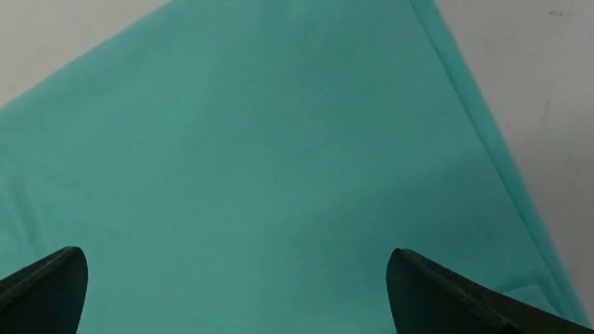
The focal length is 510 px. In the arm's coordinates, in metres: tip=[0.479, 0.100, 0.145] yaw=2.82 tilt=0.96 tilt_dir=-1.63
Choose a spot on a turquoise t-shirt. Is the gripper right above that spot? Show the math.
Turquoise t-shirt: pixel (236, 158)
Where the gripper would land: (315, 232)
Gap right in the picture ≈ -0.046 m
Gap up in the picture ≈ 0.043 m
Picture right, in the arm's axes = (cos(yaw), sin(yaw)) = (cos(2.82), sin(2.82)) = (-0.949, 0.316)
Picture up, in the arm's axes = (-sin(yaw), cos(yaw)) = (-0.316, -0.949)
Move = gap right × picture right + gap up × picture up = -0.046 × (-0.949, 0.316) + 0.043 × (-0.316, -0.949) = (0.030, -0.055) m
Target = tip + move = (0.479, 0.100) + (0.030, -0.055) = (0.509, 0.045) m
Length of the move = √(0.030² + (-0.055)²) = 0.063 m
Lined up (within 0.02 m)? 0.063 ≥ 0.02, so no
